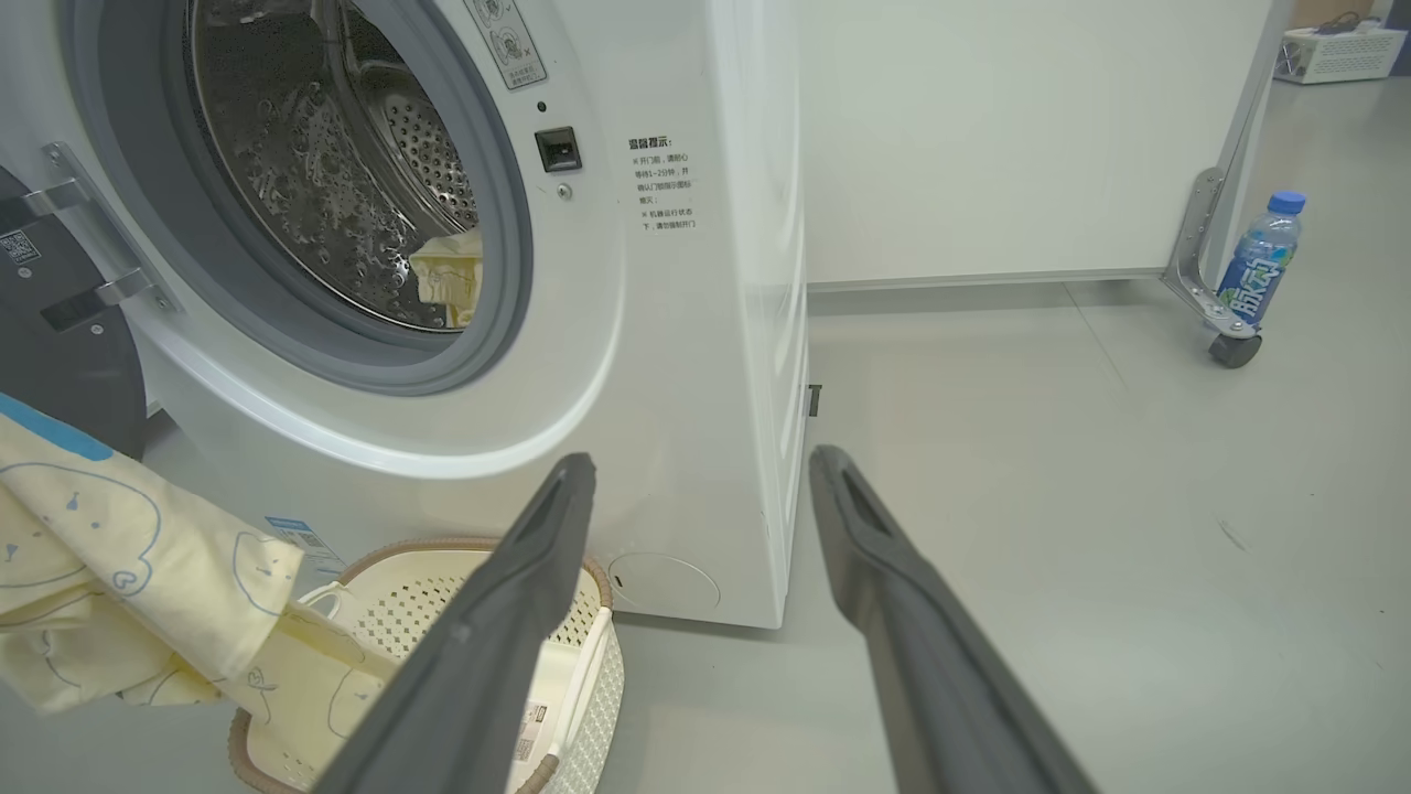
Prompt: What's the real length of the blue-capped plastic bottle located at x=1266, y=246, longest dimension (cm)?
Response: Maybe 18 centimetres.

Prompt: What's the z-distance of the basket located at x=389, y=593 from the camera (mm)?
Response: Close to 554 millimetres.

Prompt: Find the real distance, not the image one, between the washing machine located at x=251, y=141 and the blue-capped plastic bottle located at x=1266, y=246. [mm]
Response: roughly 1222 millimetres

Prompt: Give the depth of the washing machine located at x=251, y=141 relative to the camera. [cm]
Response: The camera is 45 centimetres from the washing machine located at x=251, y=141.

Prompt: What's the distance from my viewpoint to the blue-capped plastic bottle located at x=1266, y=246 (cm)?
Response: It's 74 centimetres away.

